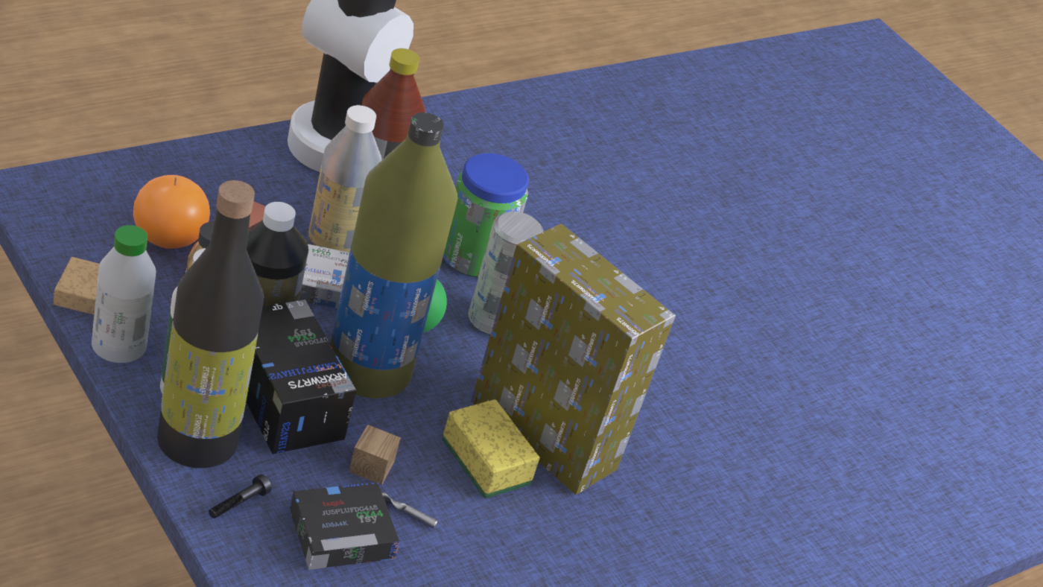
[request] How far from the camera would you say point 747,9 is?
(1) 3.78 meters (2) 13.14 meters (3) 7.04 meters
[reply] (1)
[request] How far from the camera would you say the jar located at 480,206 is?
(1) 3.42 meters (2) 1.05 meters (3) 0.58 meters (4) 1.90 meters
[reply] (4)
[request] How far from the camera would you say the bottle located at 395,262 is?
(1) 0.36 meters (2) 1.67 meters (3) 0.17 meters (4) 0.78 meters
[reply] (2)
